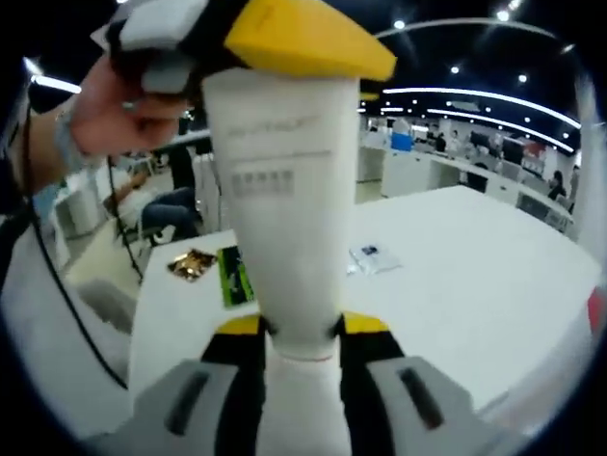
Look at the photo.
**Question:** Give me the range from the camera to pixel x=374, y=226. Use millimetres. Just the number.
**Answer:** 349

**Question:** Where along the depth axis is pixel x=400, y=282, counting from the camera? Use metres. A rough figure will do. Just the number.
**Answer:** 0.21

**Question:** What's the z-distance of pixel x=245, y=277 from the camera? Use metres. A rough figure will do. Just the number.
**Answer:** 0.23

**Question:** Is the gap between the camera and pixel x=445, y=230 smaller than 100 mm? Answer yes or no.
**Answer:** No

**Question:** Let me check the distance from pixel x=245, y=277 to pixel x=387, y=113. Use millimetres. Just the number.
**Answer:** 6021

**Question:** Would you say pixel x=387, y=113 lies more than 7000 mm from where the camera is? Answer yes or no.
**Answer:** No

